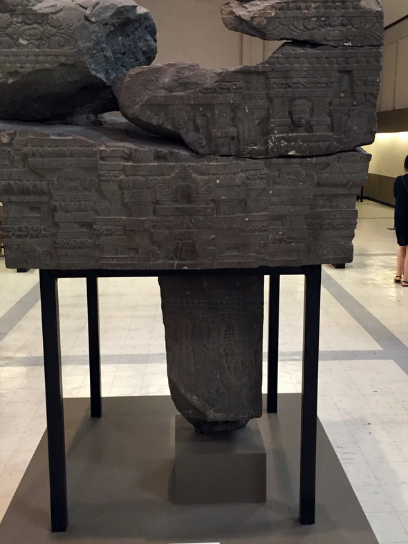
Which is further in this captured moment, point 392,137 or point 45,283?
point 392,137

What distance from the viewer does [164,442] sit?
10.5 feet

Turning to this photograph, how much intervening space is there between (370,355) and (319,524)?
259cm

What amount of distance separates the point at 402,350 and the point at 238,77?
3600mm

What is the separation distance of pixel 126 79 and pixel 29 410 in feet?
8.69

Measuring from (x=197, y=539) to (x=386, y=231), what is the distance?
9296 millimetres

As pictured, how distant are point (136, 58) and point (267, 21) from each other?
2.27ft

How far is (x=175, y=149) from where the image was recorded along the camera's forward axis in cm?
220

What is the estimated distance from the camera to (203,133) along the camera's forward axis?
219cm

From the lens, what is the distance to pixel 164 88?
7.16 feet

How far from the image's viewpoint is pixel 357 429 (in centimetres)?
378

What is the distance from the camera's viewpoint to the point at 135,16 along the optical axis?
92.2 inches

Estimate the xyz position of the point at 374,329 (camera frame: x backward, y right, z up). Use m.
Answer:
(-5.55, 1.64, -0.55)

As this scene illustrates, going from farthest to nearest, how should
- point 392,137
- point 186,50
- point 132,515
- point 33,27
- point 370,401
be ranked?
point 392,137 → point 186,50 → point 370,401 → point 132,515 → point 33,27

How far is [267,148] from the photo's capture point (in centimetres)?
218

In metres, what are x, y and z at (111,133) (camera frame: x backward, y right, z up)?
(-2.31, -0.37, 0.56)

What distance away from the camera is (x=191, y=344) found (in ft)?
8.94

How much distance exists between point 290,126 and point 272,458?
1764 millimetres

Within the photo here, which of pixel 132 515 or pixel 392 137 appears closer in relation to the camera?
pixel 132 515

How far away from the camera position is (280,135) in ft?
7.14

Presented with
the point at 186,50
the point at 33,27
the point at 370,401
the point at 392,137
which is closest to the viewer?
the point at 33,27

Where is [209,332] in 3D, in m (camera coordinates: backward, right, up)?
(-2.71, 0.02, -0.28)
